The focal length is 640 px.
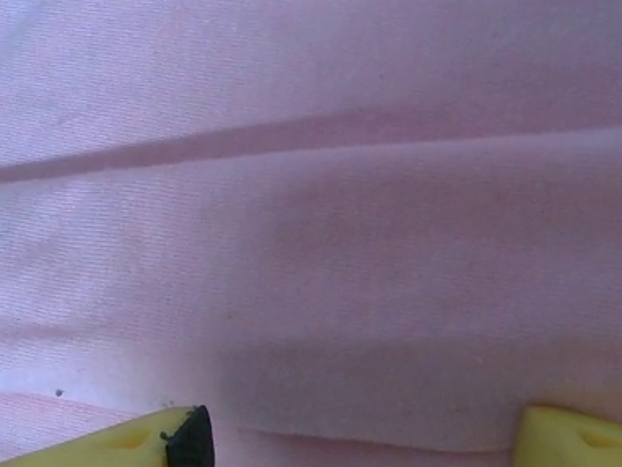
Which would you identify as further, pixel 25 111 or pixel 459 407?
pixel 25 111

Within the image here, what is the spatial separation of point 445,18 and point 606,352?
5.5cm

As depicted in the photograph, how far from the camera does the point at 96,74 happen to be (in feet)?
0.40

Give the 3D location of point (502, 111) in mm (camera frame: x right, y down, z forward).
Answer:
(28, -18, 92)

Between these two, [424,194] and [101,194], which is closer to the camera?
[424,194]

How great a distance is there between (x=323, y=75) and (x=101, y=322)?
0.199 feet

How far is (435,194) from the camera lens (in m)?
0.10

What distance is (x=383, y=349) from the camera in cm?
9.9

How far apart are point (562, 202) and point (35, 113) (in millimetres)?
101

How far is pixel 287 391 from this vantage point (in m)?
0.10

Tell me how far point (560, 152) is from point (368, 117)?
1.17 inches

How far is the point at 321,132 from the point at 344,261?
21mm

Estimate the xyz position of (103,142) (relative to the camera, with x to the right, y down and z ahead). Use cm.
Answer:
(-3.9, -1.7, 12.2)

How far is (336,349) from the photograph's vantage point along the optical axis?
0.10 m

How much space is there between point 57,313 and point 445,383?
0.07 meters

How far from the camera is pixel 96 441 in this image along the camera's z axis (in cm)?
8.3

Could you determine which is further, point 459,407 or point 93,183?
point 93,183

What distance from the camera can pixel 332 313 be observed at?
0.10 m

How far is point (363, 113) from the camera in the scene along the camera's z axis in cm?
10.1

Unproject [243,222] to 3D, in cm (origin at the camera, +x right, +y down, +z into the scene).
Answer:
(-1.1, -0.2, 10.9)

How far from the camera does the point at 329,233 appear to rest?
10.3 cm
